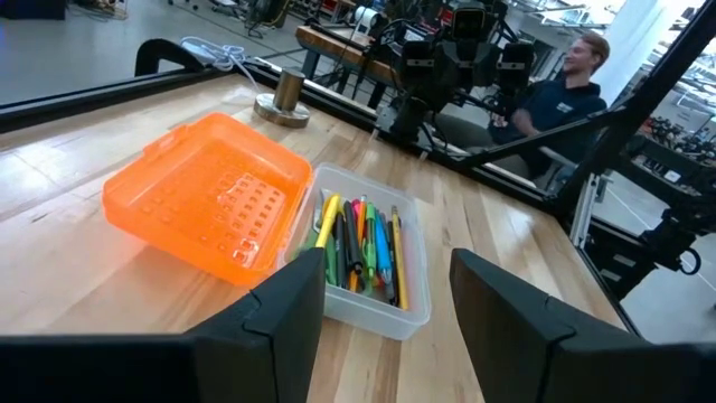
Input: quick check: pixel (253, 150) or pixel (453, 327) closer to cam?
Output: pixel (453, 327)
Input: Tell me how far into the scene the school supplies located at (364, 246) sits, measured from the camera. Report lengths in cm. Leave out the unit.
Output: 36.8
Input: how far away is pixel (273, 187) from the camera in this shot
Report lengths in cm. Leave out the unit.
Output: 42.3
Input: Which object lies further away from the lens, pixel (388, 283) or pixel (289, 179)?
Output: pixel (289, 179)
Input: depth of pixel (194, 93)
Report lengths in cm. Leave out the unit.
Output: 57.0
